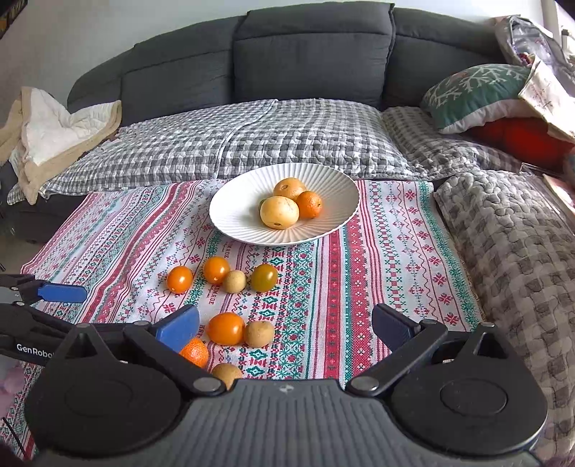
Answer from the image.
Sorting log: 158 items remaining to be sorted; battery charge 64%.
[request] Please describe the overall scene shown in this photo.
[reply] Black gripper parts extend over a patterned, striped cloth on which several small round items resembling fruit or vegetables are lying. A dish holding a few more of these items rests farther back on the cloth. Behind it is a dark sofa with a checked cover and a patterned pillow.
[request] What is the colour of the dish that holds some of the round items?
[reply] The dish is white.
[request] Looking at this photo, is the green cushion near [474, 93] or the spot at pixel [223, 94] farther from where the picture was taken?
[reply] When the green cushion near [474, 93] and the spot at pixel [223, 94] are compared by camera distance, the farther is the spot at pixel [223, 94].
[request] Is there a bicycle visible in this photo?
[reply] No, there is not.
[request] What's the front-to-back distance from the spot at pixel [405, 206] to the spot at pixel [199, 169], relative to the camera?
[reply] How much farther the spot at pixel [199, 169] is than the spot at pixel [405, 206] from the camera: 11.9 centimetres.
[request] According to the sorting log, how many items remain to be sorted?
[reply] 158 items.
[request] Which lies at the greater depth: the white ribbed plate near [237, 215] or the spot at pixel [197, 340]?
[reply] Of the white ribbed plate near [237, 215] and the spot at pixel [197, 340], the one sitting further away is the white ribbed plate near [237, 215].
